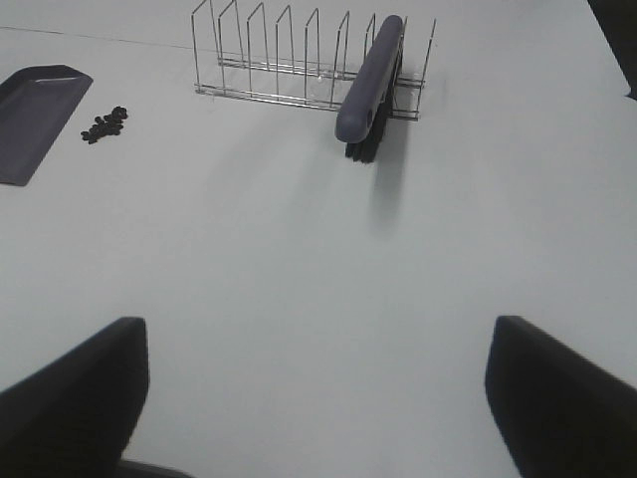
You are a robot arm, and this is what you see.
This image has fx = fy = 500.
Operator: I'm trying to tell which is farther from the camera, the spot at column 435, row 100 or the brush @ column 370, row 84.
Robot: The spot at column 435, row 100, it's more distant.
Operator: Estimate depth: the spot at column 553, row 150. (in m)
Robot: About 0.605 m.
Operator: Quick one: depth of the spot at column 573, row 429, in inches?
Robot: Close to 3.2 in.
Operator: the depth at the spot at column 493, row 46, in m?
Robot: I'd estimate 0.787 m.
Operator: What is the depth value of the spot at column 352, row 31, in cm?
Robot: Estimated at 81.1 cm.
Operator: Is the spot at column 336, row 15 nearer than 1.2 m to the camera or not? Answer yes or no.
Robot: yes
